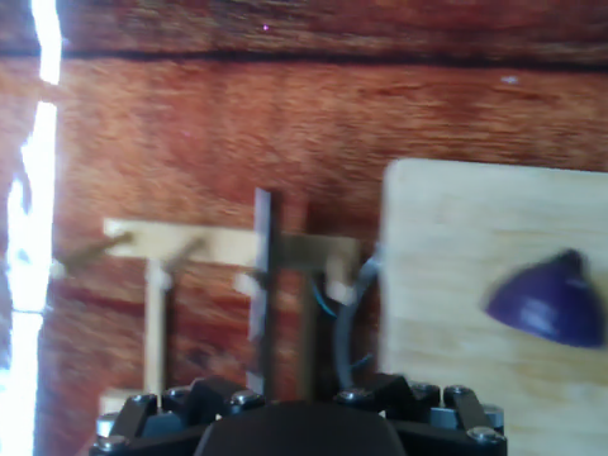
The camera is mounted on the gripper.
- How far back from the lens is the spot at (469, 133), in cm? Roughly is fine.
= 36
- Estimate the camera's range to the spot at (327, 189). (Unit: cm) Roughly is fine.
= 36
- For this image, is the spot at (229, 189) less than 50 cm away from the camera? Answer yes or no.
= Yes
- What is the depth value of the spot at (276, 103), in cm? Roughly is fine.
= 36
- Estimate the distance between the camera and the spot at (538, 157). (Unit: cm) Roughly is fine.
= 36
